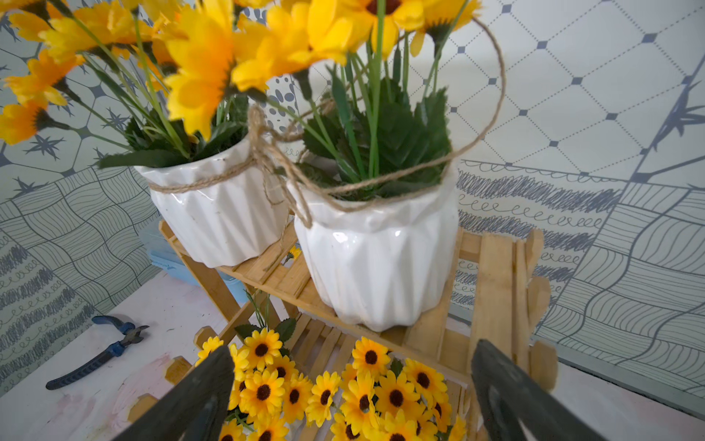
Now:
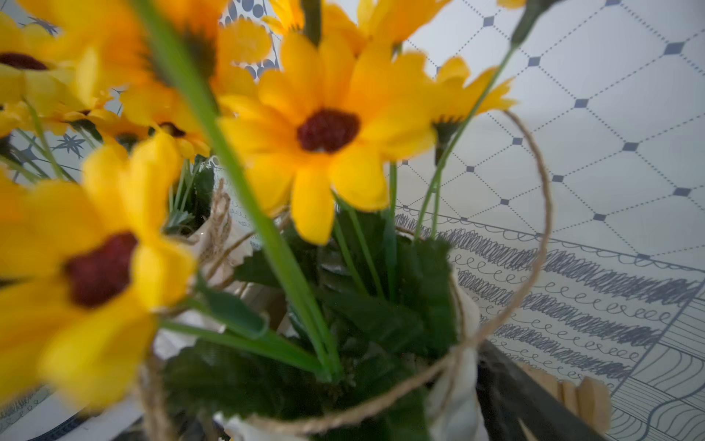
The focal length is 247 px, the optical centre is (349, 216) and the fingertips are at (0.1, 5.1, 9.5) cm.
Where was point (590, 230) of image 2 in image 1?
[546, 155]
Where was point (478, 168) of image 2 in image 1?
[460, 108]
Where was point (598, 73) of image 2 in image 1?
[554, 18]
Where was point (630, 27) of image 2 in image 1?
out of view
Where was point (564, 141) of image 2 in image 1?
[529, 78]
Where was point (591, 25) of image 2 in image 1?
out of view
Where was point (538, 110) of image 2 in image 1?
[510, 52]
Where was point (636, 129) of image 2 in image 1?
[581, 65]
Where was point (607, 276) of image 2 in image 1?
[558, 194]
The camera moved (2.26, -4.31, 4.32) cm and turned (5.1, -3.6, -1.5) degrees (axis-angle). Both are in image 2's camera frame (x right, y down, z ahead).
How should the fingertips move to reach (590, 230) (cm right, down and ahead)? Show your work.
In image 1: (546, 155)
Lens distortion: small, but non-square pixels can throw off triangulation
Estimated depth ≈ 21.3 cm
Right of the camera = (x - centre x) × depth / focal length = (590 - 349) × 21.3 / 247 = 20.8 cm
Down from the camera = (y - centre y) × depth / focal length = (230 - 216) × 21.3 / 247 = 1.2 cm
Offset = (right, down, depth) - fingertips = (20.8, 1.2, 21.3) - (0.1, 5.1, 9.5) = (20.7, -3.9, 11.8) cm
Between the fingers? no
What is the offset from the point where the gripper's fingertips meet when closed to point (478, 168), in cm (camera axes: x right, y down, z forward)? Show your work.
In image 1: (460, 108)
Lens distortion: small, but non-square pixels can throw off triangulation
Estimated depth ≈ 24.0 cm
Right of the camera ≈ 12.7 cm
Down from the camera ≈ -4.3 cm
Offset = (right, down, depth) - fingertips = (12.7, -4.3, 24.0) - (0.1, 5.1, 9.5) = (12.6, -9.4, 14.5) cm
Between the fingers? no
